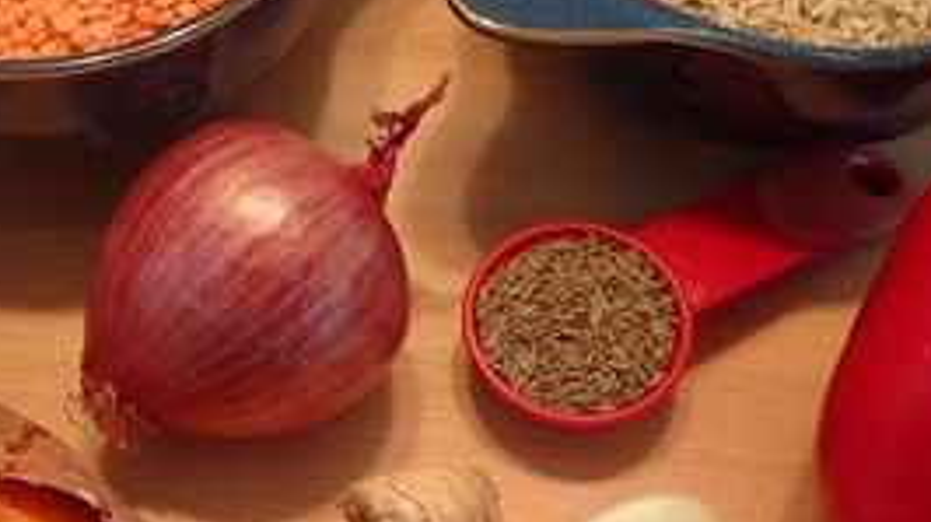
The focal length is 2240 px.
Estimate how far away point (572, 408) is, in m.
0.444
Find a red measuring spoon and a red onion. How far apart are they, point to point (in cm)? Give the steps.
Red measuring spoon: pixel (719, 253), depth ≈ 45.7 cm
Red onion: pixel (246, 285), depth ≈ 42.0 cm
Offset across the image ≈ 9.6 cm
Depth offset = 45.7 − 42.0 = 3.7 cm
Distance = √(offset across the image² + depth offset²) = √(9.6² + 3.7²) = 10.3 cm
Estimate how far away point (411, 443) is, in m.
0.455
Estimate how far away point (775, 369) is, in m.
0.460
